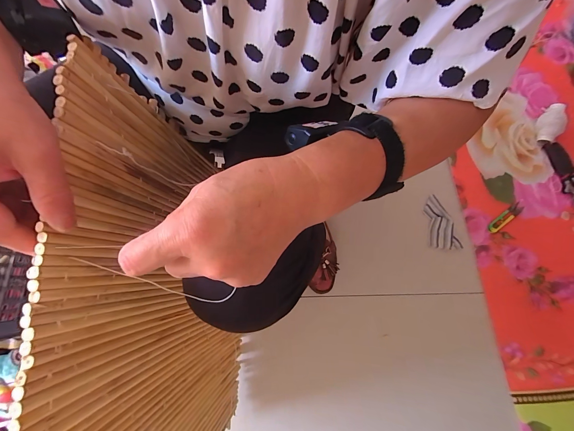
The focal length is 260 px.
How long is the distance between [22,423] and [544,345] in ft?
2.889

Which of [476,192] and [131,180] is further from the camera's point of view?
[476,192]

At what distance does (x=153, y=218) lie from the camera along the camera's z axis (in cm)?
29.7

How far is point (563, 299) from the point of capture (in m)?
0.574

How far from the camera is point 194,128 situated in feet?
1.181

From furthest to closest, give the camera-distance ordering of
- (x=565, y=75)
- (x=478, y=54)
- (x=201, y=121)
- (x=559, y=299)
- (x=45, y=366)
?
(x=565, y=75) → (x=559, y=299) → (x=201, y=121) → (x=478, y=54) → (x=45, y=366)

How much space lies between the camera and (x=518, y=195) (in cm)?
67.7

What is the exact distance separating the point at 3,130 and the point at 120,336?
182 mm

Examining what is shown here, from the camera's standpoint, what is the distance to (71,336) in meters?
0.188

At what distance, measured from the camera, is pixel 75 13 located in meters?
0.218

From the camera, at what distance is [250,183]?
0.156m

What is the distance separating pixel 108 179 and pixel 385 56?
0.897 ft

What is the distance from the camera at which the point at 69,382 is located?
184 millimetres

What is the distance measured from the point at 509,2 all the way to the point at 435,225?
57.2 cm

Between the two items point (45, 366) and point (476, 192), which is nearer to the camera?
point (45, 366)

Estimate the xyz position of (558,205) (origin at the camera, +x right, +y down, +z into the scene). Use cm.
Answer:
(66.3, -2.4, 63.5)

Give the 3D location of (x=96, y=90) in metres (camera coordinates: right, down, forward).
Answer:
(-0.167, -0.110, 0.227)

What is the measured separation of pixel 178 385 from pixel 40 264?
238mm

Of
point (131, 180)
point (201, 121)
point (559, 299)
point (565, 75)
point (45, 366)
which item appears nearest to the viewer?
point (45, 366)

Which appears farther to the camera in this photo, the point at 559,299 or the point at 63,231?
the point at 559,299

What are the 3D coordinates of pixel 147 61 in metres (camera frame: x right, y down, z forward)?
(-0.146, -0.162, 0.273)

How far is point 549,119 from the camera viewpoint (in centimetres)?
67.1

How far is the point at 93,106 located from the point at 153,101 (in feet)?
0.362
